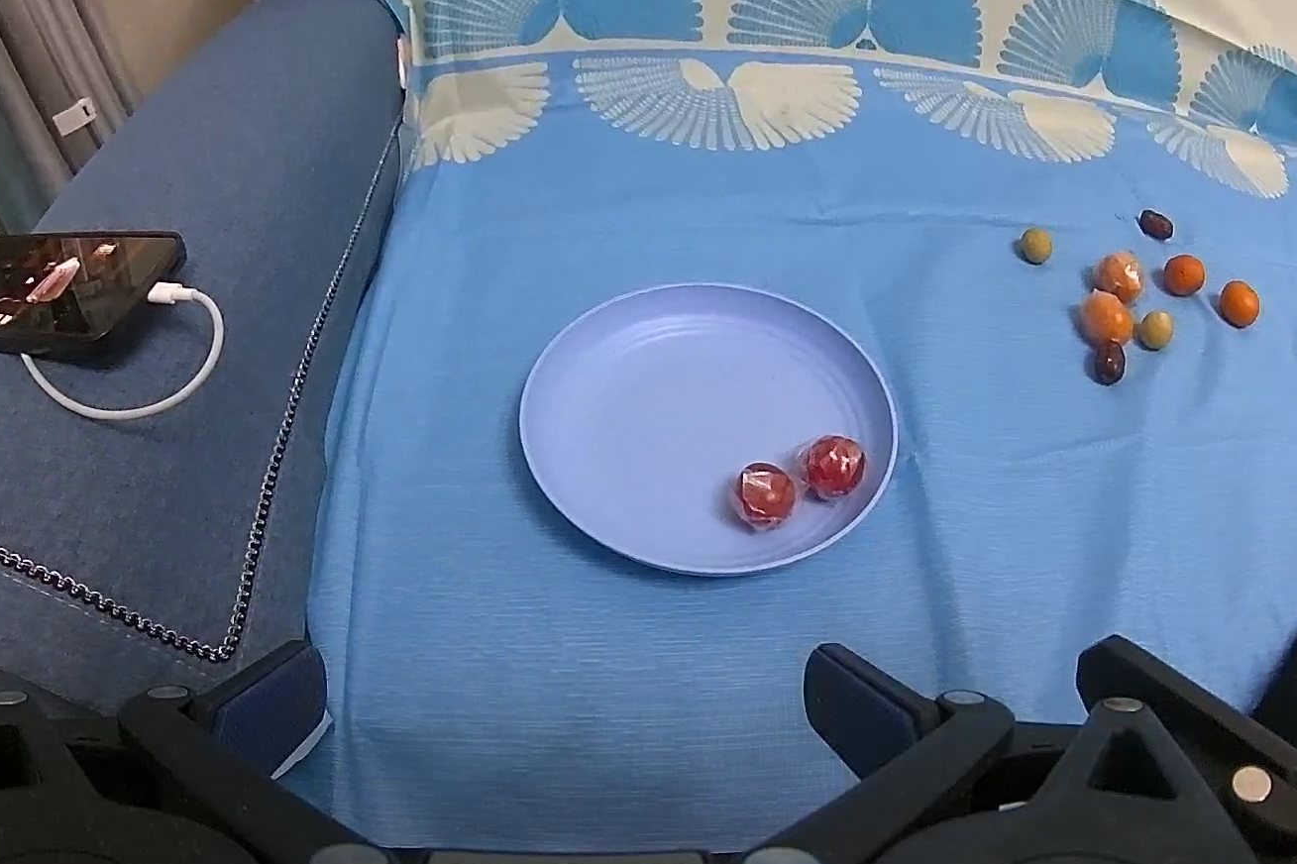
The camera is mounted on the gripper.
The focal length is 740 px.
[request] Is more or less of the phone found on the photo's right half than on its left half?
[reply] less
[request] Does nudging the phone on its right side, as the camera sees it, move it closer or farther, relative to the red fruit @ (830, 464)?
[reply] farther
